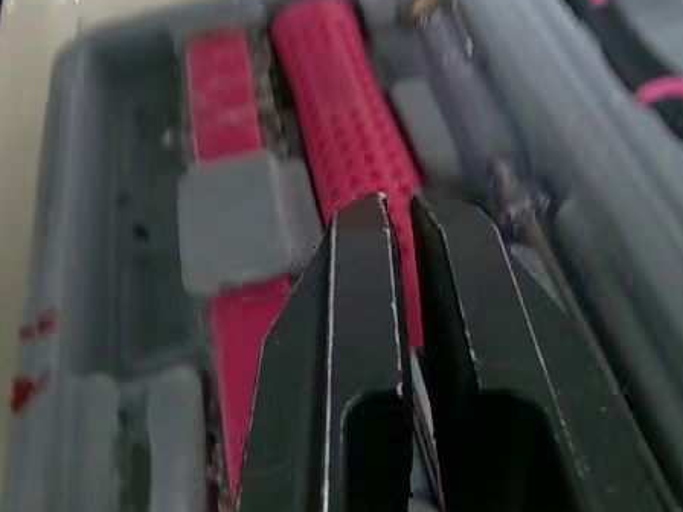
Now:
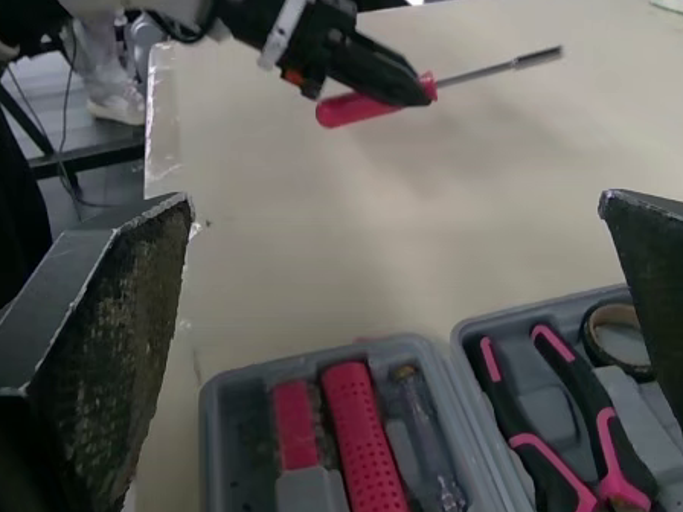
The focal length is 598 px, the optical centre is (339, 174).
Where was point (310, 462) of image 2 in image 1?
[245, 147]
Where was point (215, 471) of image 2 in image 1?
[75, 174]
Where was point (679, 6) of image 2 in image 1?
out of view
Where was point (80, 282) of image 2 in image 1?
on the gripper
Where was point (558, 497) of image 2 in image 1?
out of view
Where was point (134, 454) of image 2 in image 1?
on the gripper
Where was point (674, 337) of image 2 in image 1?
on the gripper
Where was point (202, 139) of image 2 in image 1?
out of view
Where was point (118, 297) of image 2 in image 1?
on the gripper
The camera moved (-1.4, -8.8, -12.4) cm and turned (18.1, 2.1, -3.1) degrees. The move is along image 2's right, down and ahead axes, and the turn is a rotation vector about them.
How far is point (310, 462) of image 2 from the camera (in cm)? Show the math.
In image 1: (245, 147)
Lens distortion: small
Corrected for the turn = (245, 147) rotated by (-18.1, -2.1, 3.1) degrees = (215, 334)
Parallax in y = 334 − 462 = -128 px
Pixels from centre = 334 − 174 = 160 px
Depth = (focal length × move down − pixels from centre × move ahead) ÷ parallax = (598 × (-8.8) − 160 × (-12.4)) ÷ (-128) = (-5262.4 − (-1984)) ÷ (-128) = -3278.4 ÷ (-128) = 25.6 cm
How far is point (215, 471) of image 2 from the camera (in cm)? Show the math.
In image 1: (75, 174)
Lens distortion: small
Corrected for the turn = (75, 174) rotated by (-18.1, -2.1, 3.1) degrees = (30, 355)
Parallax in x = 30 − 215 = -185 px
Pixels from centre = 30 − 339 = -309 px
Depth = (focal length × move right − pixels from centre × move ahead) ÷ parallax = (598 × (-1.4) − (-309) × (-12.4)) ÷ (-185) = (-837.2 − 3831.6) ÷ (-185) = -4668.8 ÷ (-185) = 25.2 cm
